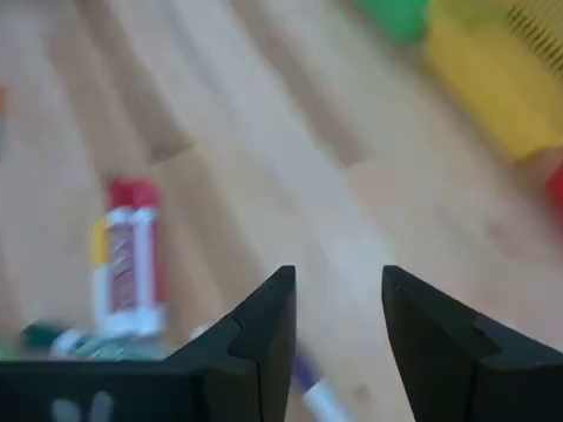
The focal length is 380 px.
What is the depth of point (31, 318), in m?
0.278
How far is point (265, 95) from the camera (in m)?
0.342
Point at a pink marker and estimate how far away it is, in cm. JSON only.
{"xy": [151, 294], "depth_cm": 26.9}
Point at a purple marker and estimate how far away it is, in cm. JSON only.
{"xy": [313, 382], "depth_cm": 25.3}
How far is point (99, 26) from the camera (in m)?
0.371
